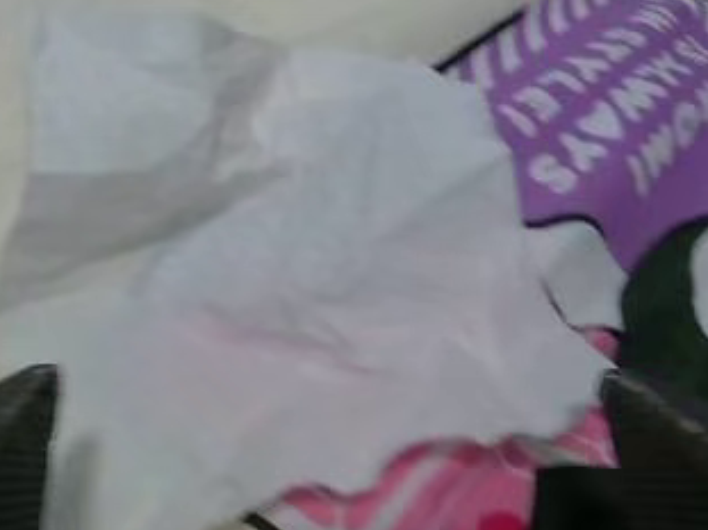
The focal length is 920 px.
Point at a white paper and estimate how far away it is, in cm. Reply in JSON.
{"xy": [274, 280], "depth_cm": 15.5}
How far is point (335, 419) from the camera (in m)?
0.141
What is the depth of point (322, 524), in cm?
13.3
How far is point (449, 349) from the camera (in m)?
0.147
